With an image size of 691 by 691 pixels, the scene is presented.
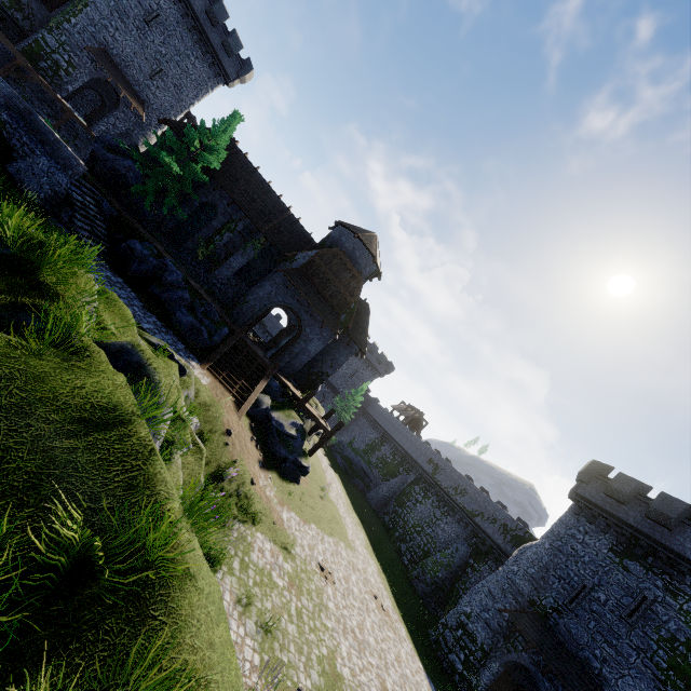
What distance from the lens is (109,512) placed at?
12.4 ft

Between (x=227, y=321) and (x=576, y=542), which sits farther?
(x=576, y=542)

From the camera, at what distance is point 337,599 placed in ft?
50.6

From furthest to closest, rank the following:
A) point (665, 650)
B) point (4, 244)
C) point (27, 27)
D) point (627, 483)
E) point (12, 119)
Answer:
point (27, 27) > point (627, 483) > point (665, 650) > point (12, 119) > point (4, 244)

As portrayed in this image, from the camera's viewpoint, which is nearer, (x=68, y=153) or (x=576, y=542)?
(x=68, y=153)

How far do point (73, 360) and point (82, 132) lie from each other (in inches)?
1570

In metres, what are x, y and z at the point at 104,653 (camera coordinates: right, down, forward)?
(-2.14, 2.73, 3.06)

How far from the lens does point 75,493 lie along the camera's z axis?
3652mm

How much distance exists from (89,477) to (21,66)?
40864 mm

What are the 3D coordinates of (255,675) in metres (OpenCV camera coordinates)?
(-2.25, 8.25, 8.64)

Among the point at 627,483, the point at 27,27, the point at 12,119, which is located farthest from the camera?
the point at 27,27

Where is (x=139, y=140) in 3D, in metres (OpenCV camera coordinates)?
(-21.06, -20.95, 35.38)

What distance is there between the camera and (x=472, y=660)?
21.0m

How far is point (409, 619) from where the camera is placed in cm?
2252

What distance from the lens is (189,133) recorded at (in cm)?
2097

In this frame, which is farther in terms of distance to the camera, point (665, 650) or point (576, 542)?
point (576, 542)

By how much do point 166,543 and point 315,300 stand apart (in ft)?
69.2

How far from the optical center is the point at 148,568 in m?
3.68

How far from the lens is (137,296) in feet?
55.8

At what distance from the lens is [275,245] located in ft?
86.2

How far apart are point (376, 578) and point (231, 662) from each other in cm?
2139

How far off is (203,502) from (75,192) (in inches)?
705

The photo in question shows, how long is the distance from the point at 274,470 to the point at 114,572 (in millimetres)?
17448
